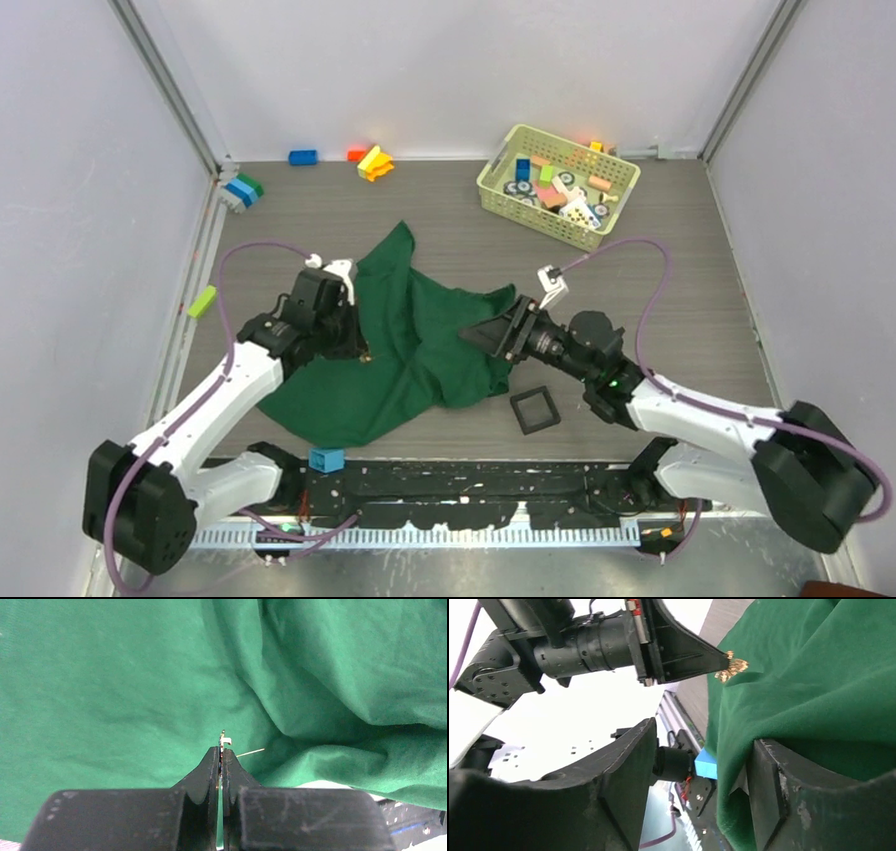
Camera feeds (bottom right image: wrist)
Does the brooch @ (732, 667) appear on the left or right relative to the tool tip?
Right
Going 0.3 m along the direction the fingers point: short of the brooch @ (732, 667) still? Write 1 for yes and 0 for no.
0
